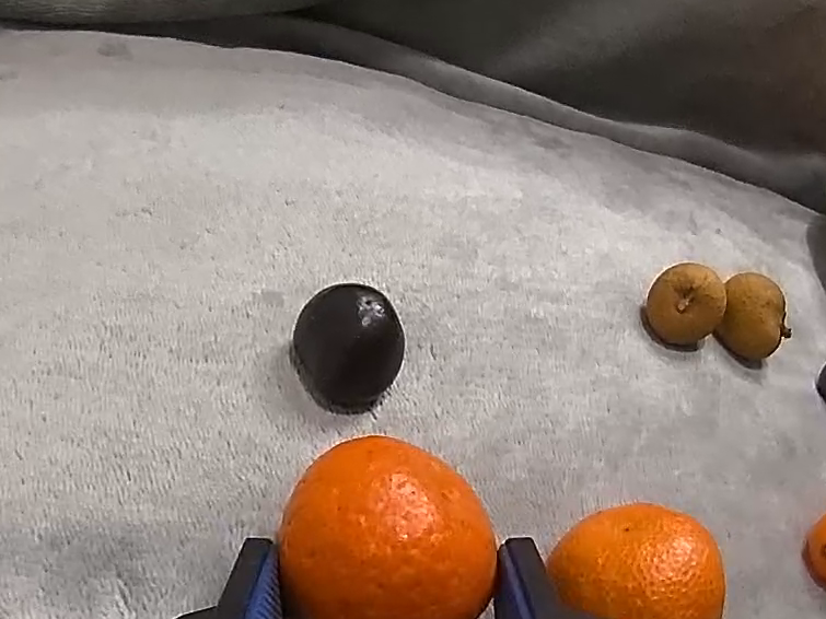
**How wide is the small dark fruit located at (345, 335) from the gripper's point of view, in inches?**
I'd say 1.0 inches.

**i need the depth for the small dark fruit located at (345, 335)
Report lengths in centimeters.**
It's 14.7 centimeters away.

